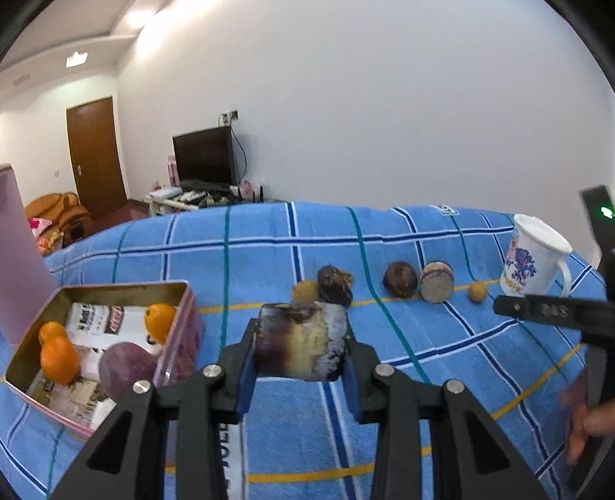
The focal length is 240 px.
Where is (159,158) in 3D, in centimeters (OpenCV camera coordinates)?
(-170.7, -110.5, 228.5)

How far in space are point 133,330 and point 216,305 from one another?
0.316 ft

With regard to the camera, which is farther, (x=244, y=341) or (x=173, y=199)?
(x=173, y=199)

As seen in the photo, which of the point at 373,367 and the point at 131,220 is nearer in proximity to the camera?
the point at 373,367

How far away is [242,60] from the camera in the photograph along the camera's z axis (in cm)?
125.4

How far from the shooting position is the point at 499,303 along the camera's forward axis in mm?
172

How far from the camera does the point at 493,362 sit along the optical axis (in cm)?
15.2

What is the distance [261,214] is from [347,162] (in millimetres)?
1095

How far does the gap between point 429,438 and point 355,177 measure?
128.2 centimetres

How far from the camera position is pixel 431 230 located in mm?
289

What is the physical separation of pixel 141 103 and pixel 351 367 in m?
3.520

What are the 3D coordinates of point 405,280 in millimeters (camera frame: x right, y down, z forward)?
(103, 31, 236)

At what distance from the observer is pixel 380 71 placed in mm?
924

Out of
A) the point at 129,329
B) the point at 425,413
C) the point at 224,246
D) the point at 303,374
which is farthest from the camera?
the point at 224,246

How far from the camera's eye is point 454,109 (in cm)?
82.3

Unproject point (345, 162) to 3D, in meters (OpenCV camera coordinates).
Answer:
(0.209, -0.485, 1.258)

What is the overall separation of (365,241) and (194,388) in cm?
24.8

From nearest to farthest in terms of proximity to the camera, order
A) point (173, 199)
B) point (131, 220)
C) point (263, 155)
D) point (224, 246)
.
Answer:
point (224, 246) < point (263, 155) < point (173, 199) < point (131, 220)

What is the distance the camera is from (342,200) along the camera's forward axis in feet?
4.496

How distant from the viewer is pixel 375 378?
7.3 centimetres

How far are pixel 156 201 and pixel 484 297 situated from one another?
7.574 ft

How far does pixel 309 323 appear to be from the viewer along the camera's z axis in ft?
0.300
